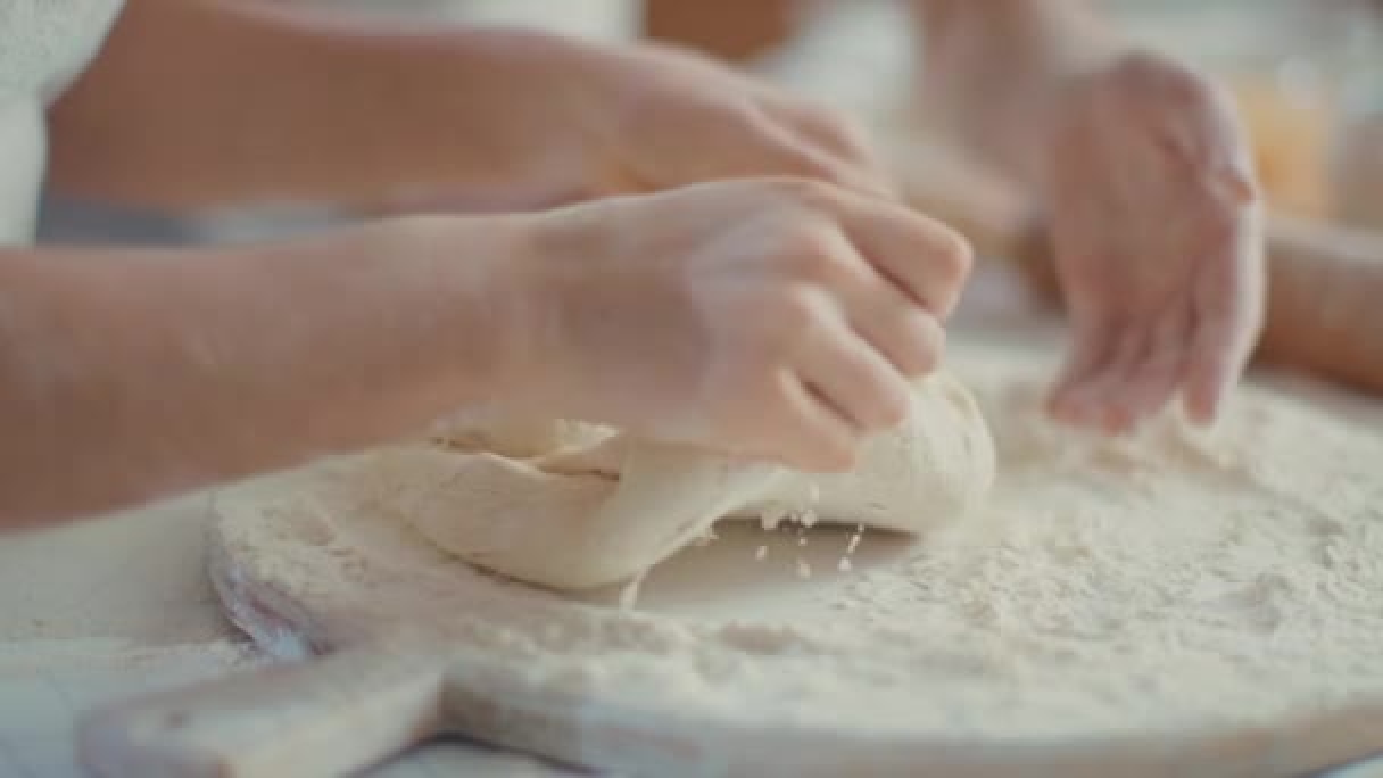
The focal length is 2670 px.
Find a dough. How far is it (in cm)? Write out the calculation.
Pixel: (663, 492)
Edge pixels: (381, 506), (990, 465)
Size in pixels = √((990 − 381)² + (506 − 465)²) = 610 px
Physical size ≈ 15.5 cm
Depth = focal length × physical size ÷ size in pixels = 2670 × 15.5 ÷ 610 = 67.8 cm
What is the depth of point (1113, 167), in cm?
87.8
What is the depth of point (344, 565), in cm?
67.0
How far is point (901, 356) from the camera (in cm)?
62.7
